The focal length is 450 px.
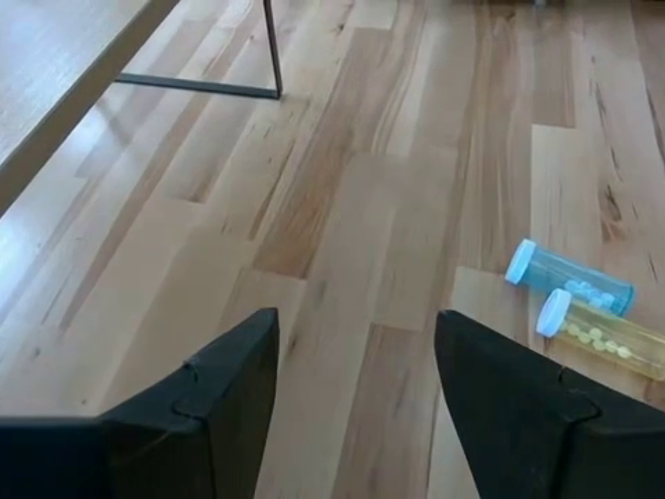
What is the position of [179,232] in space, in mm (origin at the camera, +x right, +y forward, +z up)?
(-104, 304, 12)

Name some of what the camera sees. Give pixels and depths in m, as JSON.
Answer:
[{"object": "blue bottle", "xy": [570, 289], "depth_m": 0.248}, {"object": "yellow bottle", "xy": [611, 343], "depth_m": 0.241}]

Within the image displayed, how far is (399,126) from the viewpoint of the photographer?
0.353 metres

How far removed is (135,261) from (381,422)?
185mm

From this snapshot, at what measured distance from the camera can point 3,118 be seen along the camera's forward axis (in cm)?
15.4

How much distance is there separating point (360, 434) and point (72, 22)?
230 millimetres

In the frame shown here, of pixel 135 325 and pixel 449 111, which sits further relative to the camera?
pixel 449 111

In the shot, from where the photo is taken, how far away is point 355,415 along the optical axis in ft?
0.754

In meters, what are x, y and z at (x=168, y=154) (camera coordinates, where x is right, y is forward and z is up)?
(-0.128, 0.349, 0.074)

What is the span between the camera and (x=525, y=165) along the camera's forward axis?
0.323 metres

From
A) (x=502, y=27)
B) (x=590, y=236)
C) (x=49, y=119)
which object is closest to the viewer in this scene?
(x=49, y=119)

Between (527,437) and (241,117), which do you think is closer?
(527,437)

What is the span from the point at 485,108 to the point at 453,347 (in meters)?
0.311

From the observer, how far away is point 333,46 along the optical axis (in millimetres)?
420

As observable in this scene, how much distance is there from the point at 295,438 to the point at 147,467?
0.200 meters

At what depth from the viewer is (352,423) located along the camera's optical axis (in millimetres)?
228

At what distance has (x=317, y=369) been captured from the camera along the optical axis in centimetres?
24.5

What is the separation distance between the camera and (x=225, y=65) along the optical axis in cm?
41.2
